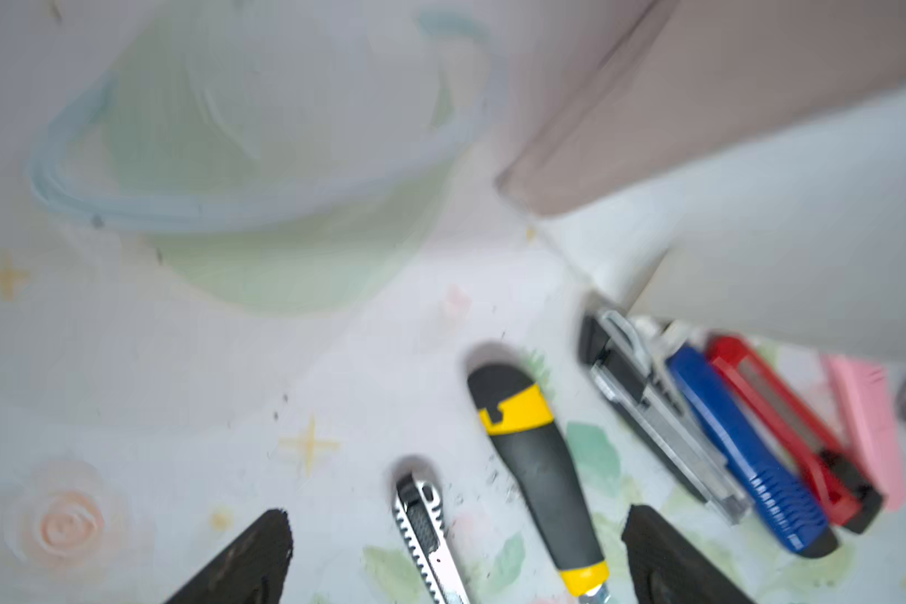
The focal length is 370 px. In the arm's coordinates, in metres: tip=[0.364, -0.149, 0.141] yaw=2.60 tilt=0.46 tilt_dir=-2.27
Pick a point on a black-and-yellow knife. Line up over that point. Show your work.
Black-and-yellow knife: at (540, 478)
Spot straight below the gripper: (445, 409)
Gap right in the picture ≈ 0.053 m
Gap up in the picture ≈ -0.034 m
Picture right, in the arm's axes = (cos(yaw), sin(yaw)) = (cos(2.60), sin(2.60)) = (-0.857, 0.516)
Picture up, in the arm's axes = (-sin(yaw), cos(yaw)) = (-0.516, -0.857)
Move = gap right * picture right + gap up * picture up = 0.053 * (-0.857, 0.516) + (-0.034) * (-0.516, -0.857) = (-0.028, 0.056) m
Target = tip + move = (0.364, -0.149) + (-0.028, 0.056) = (0.336, -0.093) m
Length of the move = sqrt((-0.028)^2 + 0.056^2) = 0.063 m
Already lined up (within 0.02 m)? 0.063 >= 0.02, so no
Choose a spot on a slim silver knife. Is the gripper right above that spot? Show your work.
Slim silver knife: at (436, 558)
Spot straight below the gripper: (445, 409)
Gap right in the picture ≈ -0.005 m
Gap up in the picture ≈ -0.080 m
Picture right, in the arm's axes = (cos(yaw), sin(yaw)) = (cos(2.60), sin(2.60)) = (-0.857, 0.516)
Picture up, in the arm's axes = (-sin(yaw), cos(yaw)) = (-0.516, -0.857)
Move = gap right * picture right + gap up * picture up = -0.005 * (-0.857, 0.516) + (-0.080) * (-0.516, -0.857) = (0.046, 0.066) m
Target = tip + move = (0.364, -0.149) + (0.046, 0.066) = (0.410, -0.083) m
Length of the move = sqrt(0.046^2 + 0.066^2) = 0.080 m
Lined up (within 0.02 m)? 0.080 >= 0.02, so no
